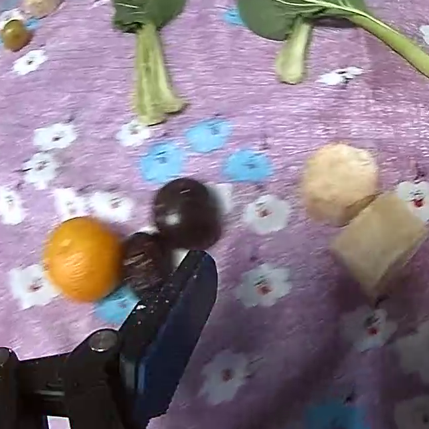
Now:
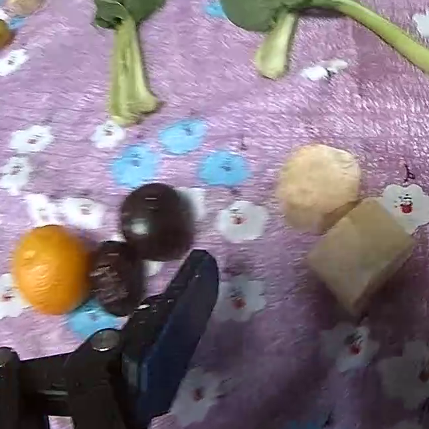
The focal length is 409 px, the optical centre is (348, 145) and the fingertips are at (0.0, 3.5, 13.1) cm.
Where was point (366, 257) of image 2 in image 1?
[385, 245]
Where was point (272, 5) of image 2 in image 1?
[288, 14]
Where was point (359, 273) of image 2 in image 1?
[379, 260]
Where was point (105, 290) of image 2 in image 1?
[137, 278]
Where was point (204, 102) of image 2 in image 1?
[227, 104]
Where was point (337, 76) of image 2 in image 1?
[352, 81]
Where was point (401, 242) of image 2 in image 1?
[416, 232]
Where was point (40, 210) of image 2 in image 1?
[68, 204]
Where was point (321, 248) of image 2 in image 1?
[343, 238]
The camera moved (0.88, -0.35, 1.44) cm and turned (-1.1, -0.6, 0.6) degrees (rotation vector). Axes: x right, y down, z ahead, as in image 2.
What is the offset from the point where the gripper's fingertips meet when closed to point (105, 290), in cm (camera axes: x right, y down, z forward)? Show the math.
In image 1: (137, 278)
Lens distortion: too large to triangulate
Depth ≈ 11.3 cm
Right of the camera ≈ -8.2 cm
Down from the camera ≈ 4.9 cm
From the fingertips = (right, down, depth) - fingertips = (-8.2, 4.9, 11.3) - (0.0, 3.5, 13.1) = (-8.2, 1.4, -1.8) cm
Between the fingers? no
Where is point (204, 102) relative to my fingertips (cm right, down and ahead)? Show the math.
In image 1: (227, 104)
Lens distortion: too large to triangulate
Depth ≈ 18.1 cm
Right of the camera ≈ -6.7 cm
Down from the camera ≈ -2.0 cm
From the fingertips = (right, down, depth) - fingertips = (-6.7, -2.0, 18.1) - (0.0, 3.5, 13.1) = (-6.7, -5.5, 5.0) cm
Between the fingers? no
